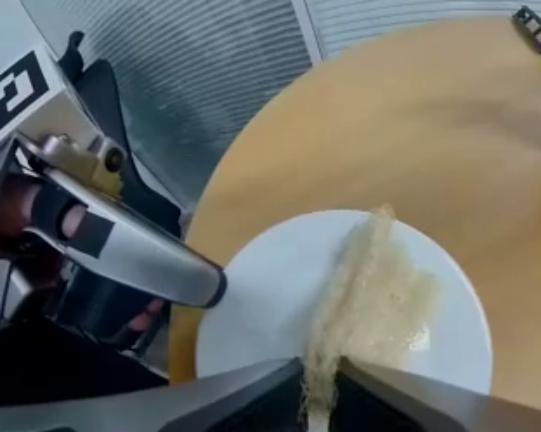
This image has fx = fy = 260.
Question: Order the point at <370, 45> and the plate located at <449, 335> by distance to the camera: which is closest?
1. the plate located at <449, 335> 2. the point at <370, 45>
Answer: 1

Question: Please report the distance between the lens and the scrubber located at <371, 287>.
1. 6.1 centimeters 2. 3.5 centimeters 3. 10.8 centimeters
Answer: 3

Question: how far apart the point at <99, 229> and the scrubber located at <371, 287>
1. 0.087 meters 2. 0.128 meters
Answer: 2

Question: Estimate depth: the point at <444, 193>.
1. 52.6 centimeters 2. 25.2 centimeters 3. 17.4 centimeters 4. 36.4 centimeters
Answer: 3

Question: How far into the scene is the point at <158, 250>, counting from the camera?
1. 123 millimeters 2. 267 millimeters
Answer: 1

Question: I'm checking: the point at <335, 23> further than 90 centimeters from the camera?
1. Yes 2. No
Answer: 2

